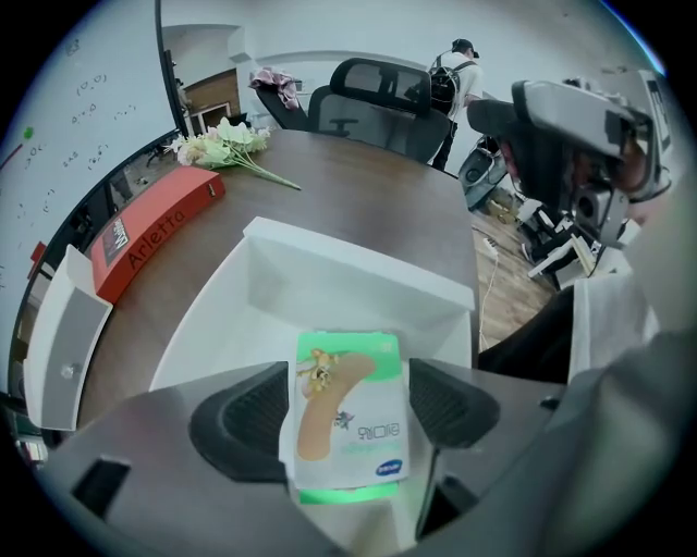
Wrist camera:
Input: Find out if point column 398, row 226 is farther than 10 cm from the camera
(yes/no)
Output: Yes.
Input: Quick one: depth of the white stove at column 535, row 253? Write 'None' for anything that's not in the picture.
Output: None
